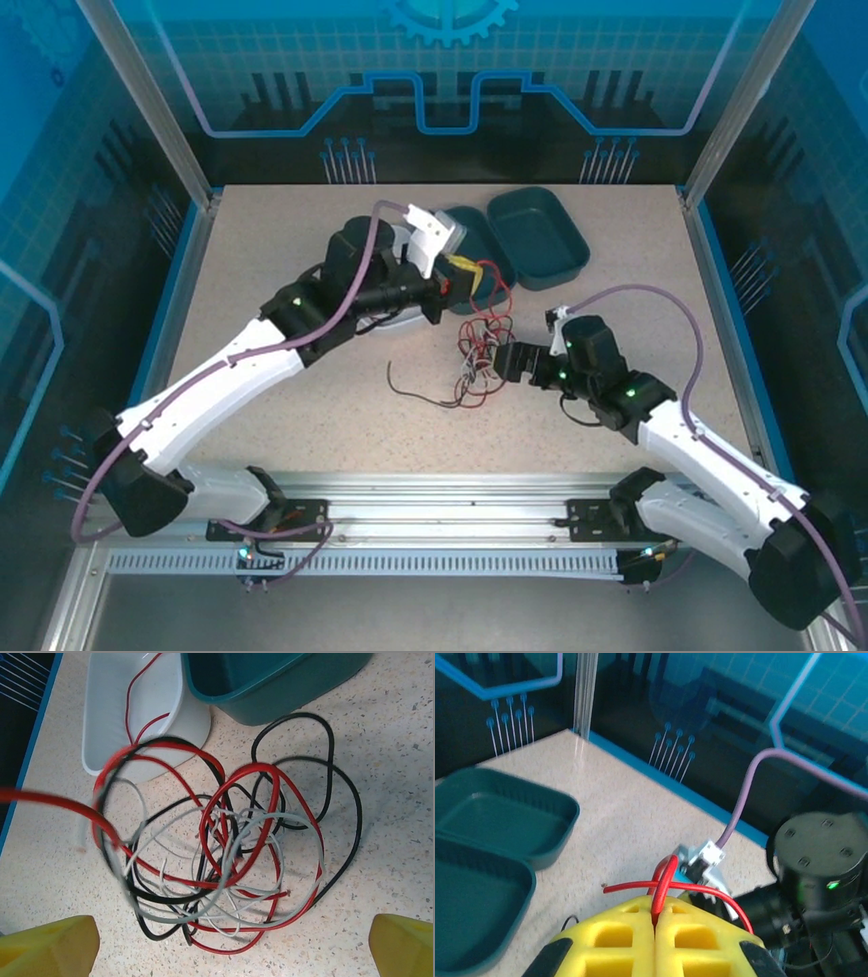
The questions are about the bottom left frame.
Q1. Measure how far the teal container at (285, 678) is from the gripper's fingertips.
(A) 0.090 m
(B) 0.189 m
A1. B

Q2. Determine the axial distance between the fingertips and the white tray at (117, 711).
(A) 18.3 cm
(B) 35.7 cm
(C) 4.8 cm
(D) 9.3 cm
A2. B

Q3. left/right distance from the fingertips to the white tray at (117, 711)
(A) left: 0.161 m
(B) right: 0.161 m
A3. A

